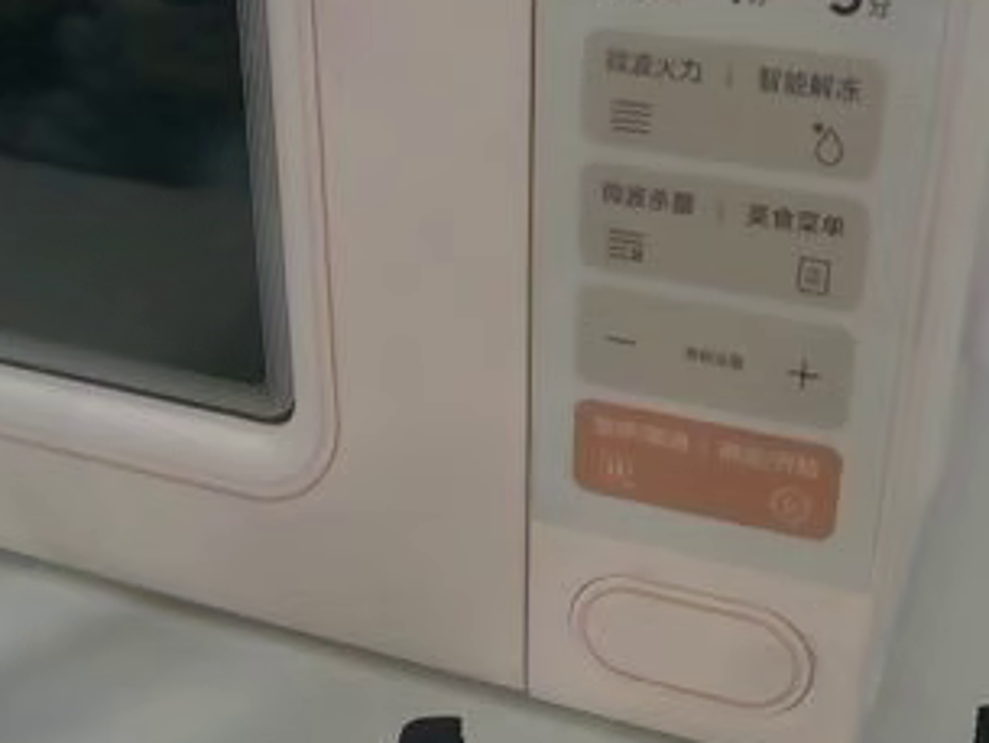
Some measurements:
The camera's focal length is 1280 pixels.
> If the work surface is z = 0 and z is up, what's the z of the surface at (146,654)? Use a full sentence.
The surface at (146,654) is 0 mm above the work surface.
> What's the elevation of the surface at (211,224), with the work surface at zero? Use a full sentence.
The surface at (211,224) is 120 mm above the work surface.
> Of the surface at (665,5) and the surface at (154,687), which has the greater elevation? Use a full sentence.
The one that's higher is the surface at (665,5).
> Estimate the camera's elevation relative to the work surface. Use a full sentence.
The camera is 231 mm above the work surface.
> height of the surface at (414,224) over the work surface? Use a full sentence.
The surface at (414,224) is 131 mm above the work surface.
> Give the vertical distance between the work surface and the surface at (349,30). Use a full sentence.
Relative to the work surface, the height of the surface at (349,30) is 171 mm.
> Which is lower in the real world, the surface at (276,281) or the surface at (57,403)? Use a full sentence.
The one that's lower is the surface at (57,403).
